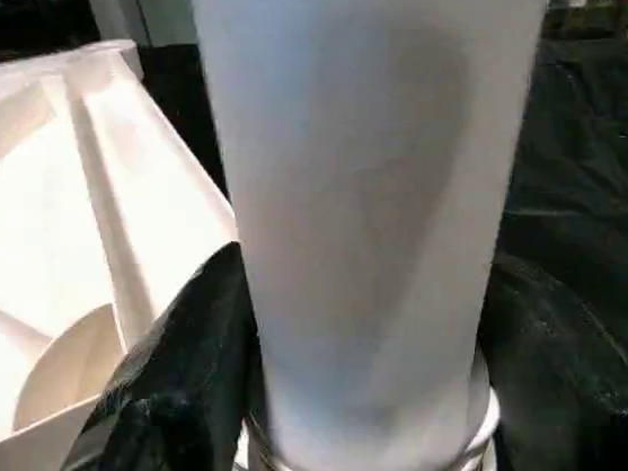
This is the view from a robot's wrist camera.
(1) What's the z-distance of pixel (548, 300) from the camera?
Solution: 3.0 in
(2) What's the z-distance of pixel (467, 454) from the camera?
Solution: 3.2 in
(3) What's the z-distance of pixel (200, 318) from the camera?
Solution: 2.8 in
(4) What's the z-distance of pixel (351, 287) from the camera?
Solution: 2.2 in
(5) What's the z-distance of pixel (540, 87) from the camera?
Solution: 13.8 in
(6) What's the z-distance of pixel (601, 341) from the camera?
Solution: 2.7 in
